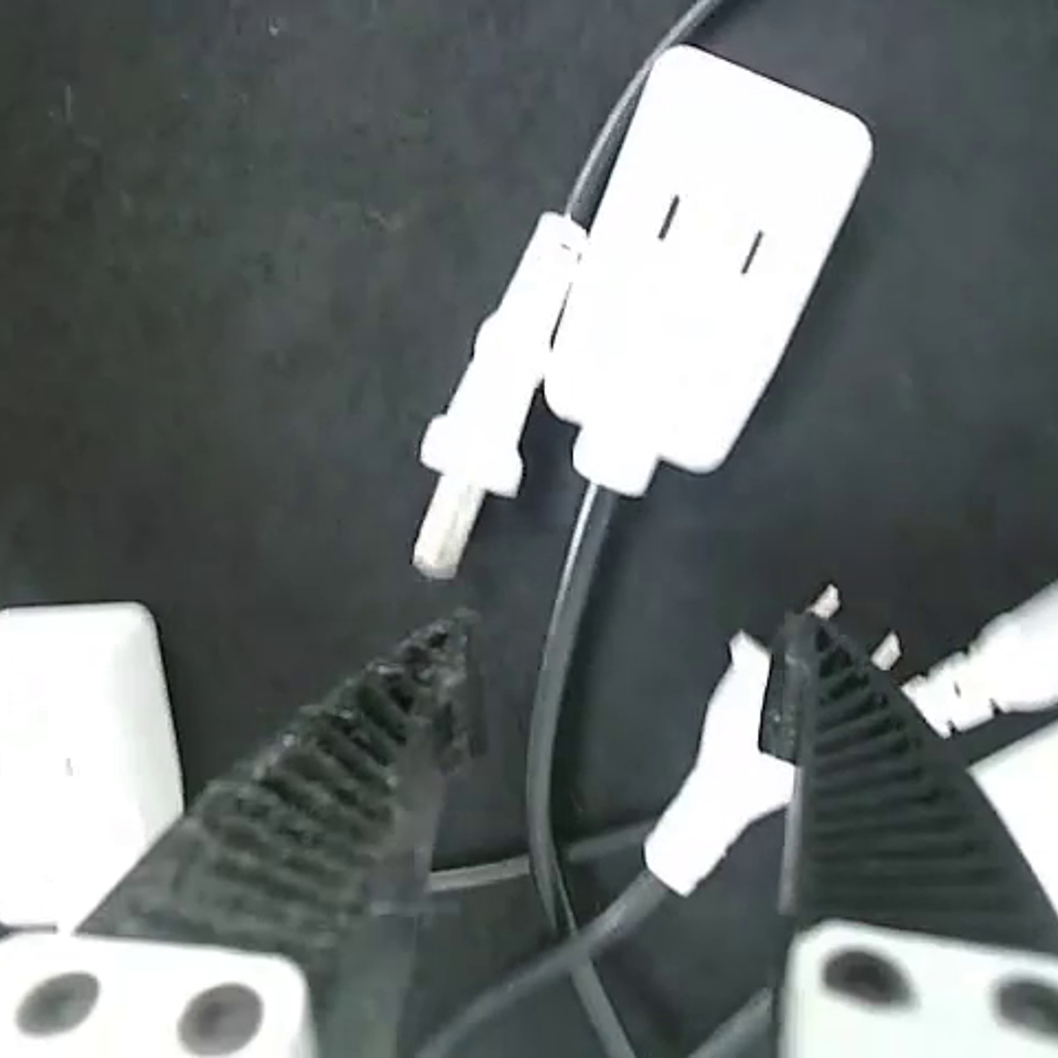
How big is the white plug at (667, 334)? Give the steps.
Real size ~ 5.8 cm
Opposite edges: (604, 486), (775, 82)
Apparent size = sqrt((775 - 604)**2 + (486 - 82)**2) = 439 px
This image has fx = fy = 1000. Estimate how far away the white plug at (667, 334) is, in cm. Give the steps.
Depth = focal length * real size / apparent size = 1000 * 5.8 / 439 = 13.2 cm
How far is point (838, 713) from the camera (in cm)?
11.0
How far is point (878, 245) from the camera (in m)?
0.15
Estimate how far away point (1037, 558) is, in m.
0.16
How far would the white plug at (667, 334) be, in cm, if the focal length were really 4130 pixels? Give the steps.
Depth = focal length * real size / apparent size = 4130 * 5.8 / 439 = 54.6 cm
